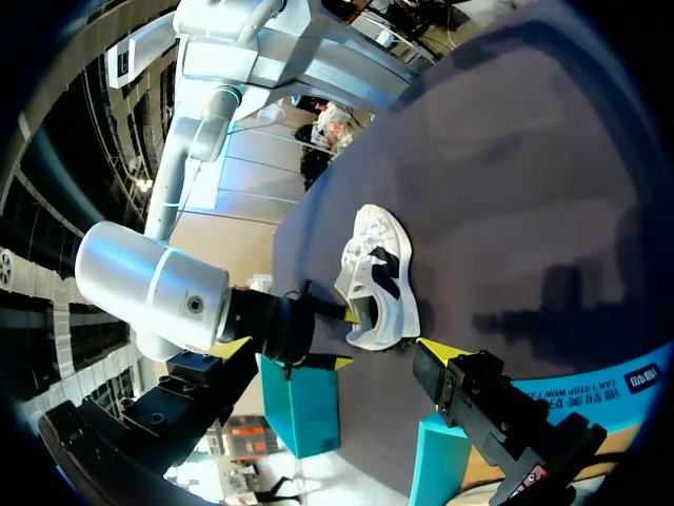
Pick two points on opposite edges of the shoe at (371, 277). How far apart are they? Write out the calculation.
Actual size ~ 13.2 cm
Opposite edges: (335, 281), (408, 274)
Size in pixels = sqrt((408 - 335)**2 + (281 - 274)**2) = 73 px
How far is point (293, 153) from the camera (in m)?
2.84
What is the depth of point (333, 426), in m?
0.51
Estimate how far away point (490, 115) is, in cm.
24.8
